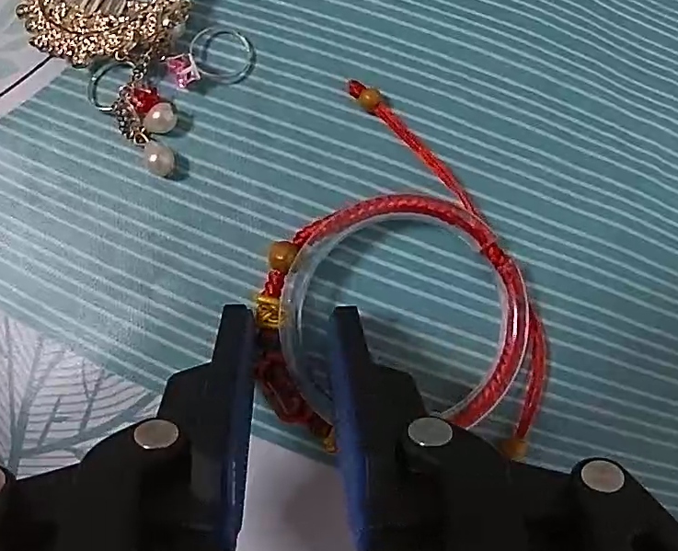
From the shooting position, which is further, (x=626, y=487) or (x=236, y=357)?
(x=236, y=357)

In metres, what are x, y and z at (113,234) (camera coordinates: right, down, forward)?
(-0.057, -0.010, 0.135)

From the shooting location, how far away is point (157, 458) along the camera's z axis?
0.075 metres

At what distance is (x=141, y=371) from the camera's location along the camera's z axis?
0.131 metres

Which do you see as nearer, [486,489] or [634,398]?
[486,489]

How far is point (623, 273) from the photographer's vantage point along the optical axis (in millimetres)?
137

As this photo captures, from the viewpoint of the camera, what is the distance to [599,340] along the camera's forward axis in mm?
135

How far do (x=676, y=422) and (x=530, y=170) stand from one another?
83 millimetres

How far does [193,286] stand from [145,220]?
21 mm

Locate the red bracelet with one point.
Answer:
(492, 282)

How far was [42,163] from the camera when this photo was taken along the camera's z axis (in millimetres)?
136

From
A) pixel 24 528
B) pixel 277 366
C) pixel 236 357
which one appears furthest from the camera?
pixel 277 366

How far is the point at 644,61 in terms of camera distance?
14.5cm

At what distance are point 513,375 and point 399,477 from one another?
62 mm

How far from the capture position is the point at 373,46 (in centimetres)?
14.2

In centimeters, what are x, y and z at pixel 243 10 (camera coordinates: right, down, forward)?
(-2.6, -7.3, 14.2)

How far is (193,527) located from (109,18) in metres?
0.136

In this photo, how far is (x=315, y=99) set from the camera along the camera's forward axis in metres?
0.140
